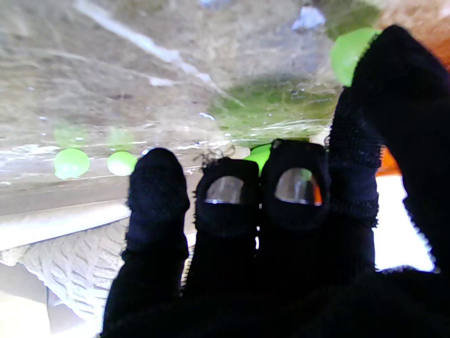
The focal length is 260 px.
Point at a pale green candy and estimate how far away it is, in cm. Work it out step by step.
Position in the image: (72, 161)
Edges: (70, 148), (73, 177)
Apparent span = √((73 − 70)² + (177 − 148)²) = 29 px
Real span ≈ 1.9 cm
Depth = focal length × real span ÷ apparent span = 260 × 1.9 ÷ 29 = 17.0 cm
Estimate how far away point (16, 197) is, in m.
0.41
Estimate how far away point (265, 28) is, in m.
0.07
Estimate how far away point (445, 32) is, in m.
0.09
